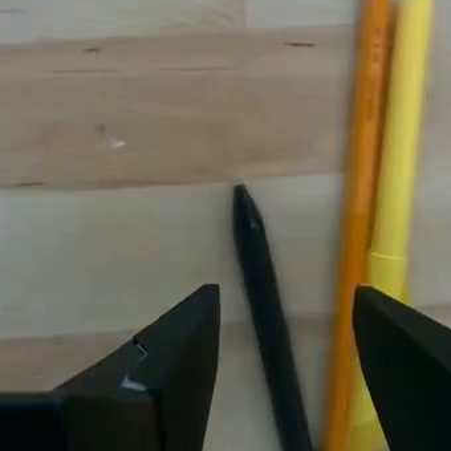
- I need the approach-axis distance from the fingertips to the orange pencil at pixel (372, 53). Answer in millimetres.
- Looks like 32 millimetres.
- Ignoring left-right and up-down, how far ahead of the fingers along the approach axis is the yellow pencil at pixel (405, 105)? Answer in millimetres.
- 28 millimetres along the approach axis.
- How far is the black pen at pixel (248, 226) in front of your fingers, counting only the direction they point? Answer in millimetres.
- The black pen at pixel (248, 226): 21 millimetres.
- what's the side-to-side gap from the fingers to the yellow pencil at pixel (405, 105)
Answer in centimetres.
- From here, 3.4 centimetres to the right.
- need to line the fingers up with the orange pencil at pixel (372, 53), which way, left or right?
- Going by the photo, right.
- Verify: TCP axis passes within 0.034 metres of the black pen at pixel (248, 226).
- Yes.
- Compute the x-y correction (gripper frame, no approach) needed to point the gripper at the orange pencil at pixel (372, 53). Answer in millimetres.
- Go 24 millimetres to the right and 61 millimetres up.
